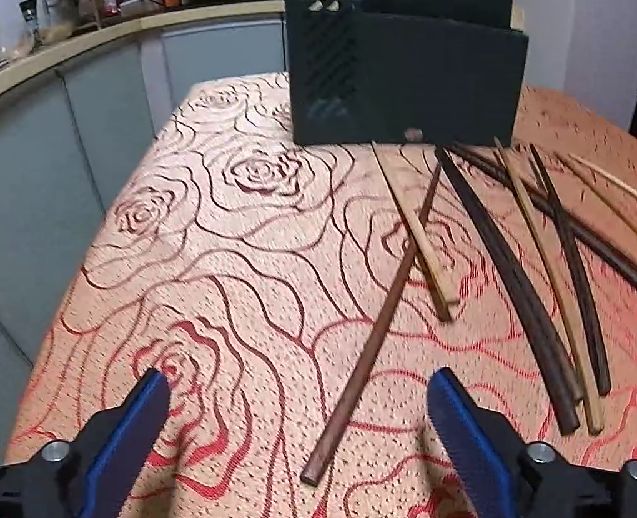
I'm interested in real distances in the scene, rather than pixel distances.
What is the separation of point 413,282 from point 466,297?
29 millimetres

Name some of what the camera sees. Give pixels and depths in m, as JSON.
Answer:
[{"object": "dark utensil holder", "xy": [406, 66], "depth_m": 0.275}, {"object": "brown chopstick", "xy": [371, 341], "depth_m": 0.156}, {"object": "rose-patterned tablecloth", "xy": [234, 260], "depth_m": 0.203}]

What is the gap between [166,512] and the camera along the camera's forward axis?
102 millimetres

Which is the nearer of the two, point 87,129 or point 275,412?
point 275,412

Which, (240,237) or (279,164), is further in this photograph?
(279,164)

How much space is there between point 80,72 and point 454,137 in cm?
80.5

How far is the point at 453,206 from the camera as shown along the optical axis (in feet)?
0.805

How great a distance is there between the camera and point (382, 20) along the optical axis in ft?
0.819

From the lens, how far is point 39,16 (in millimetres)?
829

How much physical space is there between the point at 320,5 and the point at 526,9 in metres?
1.098

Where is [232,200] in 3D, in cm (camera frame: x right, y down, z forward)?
(-5.7, -4.0, 25.2)

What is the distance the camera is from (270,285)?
189 mm

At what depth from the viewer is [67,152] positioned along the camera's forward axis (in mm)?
660

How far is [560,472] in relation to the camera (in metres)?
0.060

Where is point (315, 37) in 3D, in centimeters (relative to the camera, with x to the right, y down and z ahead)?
(0.0, -16.8, 25.7)

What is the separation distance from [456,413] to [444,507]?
46 mm

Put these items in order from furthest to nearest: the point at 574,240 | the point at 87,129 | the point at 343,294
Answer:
1. the point at 87,129
2. the point at 574,240
3. the point at 343,294

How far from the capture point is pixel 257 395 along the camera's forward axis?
14.1cm
